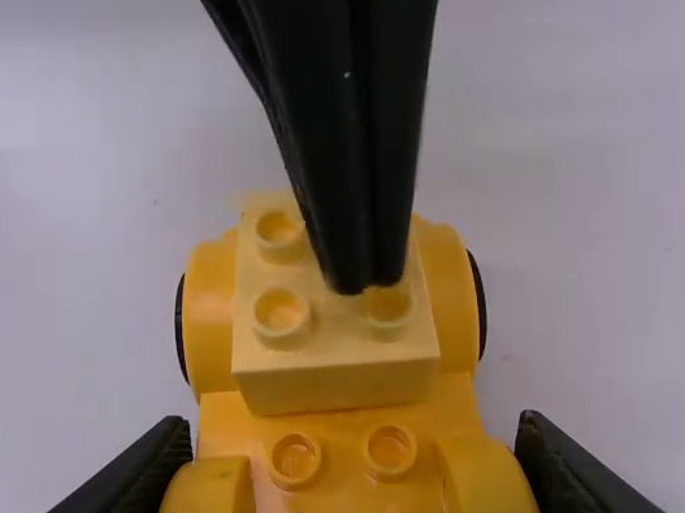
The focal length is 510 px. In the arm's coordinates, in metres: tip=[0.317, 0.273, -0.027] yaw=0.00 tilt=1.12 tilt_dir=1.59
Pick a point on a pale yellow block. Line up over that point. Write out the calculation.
Pale yellow block: at (336, 381)
Spot straight below the gripper: (352, 444)
Offset right in the picture ≈ -0.002 m
Offset up in the picture ≈ 0.004 m
Picture right, in the arm's axes = (cos(yaw), sin(yaw)) = (cos(0.00), sin(0.00)) = (1.000, 0.000)
Picture up, in the arm's axes = (-sin(yaw), cos(yaw)) = (0.000, 1.000)
Move = offset right × picture right + offset up × picture up = -0.002 × (1.000, 0.000) + 0.004 × (0.000, 1.000) = (-0.002, 0.004) m
Goal = tip + move = (0.317, 0.273) + (-0.002, 0.004) = (0.315, 0.277) m
Distance to move = √((-0.002)² + 0.004²) = 0.004 m
Already lined up (within 0.02 m)? 0.004 < 0.02, so yes
